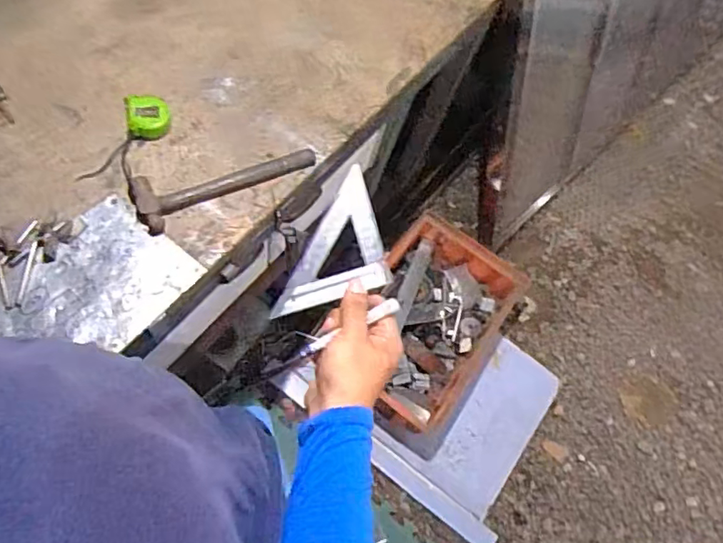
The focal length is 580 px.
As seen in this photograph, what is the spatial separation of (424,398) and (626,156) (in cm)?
122.7

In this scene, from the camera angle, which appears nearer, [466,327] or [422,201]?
[466,327]

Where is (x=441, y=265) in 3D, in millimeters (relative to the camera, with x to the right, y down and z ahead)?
(245, -19, 1771)

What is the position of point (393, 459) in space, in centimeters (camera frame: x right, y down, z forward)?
(8.7, 51.7, 158.3)

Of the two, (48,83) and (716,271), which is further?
(716,271)

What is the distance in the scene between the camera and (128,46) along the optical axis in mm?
939

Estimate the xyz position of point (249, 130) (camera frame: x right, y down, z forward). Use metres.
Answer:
(-0.184, -0.233, 0.949)

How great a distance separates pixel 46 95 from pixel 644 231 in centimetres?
188.3

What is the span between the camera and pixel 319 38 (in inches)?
40.28

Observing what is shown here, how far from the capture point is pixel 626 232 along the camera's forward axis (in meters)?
2.01

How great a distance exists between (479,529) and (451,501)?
95 millimetres

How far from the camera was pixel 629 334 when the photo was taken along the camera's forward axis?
1.87 meters

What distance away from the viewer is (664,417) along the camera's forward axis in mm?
1757

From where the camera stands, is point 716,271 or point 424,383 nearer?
point 424,383

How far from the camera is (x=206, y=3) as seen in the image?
3.262ft

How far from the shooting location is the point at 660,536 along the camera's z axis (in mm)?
1604

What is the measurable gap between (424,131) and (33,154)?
3.826 feet

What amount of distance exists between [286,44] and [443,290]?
0.93m

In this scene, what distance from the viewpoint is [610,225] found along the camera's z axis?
6.579ft

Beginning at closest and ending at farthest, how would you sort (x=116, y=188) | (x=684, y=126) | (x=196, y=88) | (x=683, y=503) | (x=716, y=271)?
(x=116, y=188) → (x=196, y=88) → (x=683, y=503) → (x=716, y=271) → (x=684, y=126)

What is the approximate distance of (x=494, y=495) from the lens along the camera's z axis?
156.6cm

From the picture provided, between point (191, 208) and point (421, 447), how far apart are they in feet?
3.38

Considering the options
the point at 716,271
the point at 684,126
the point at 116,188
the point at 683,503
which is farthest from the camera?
the point at 684,126
